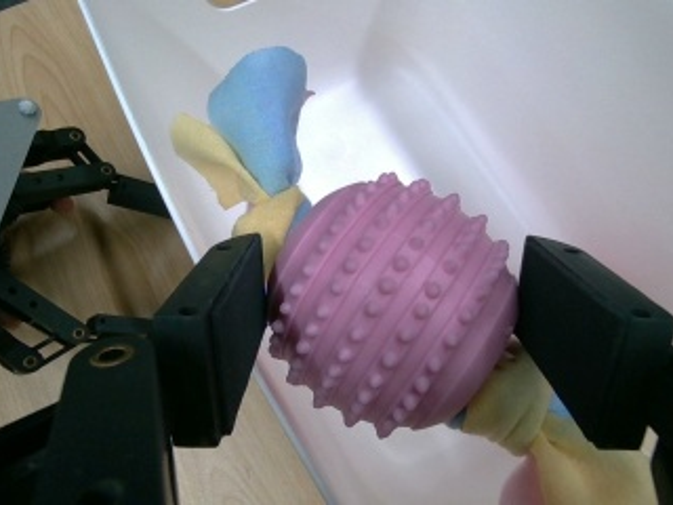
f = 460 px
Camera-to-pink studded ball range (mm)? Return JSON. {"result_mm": 86}
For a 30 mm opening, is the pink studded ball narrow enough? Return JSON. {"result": false}
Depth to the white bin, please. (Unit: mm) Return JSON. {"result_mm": 211}
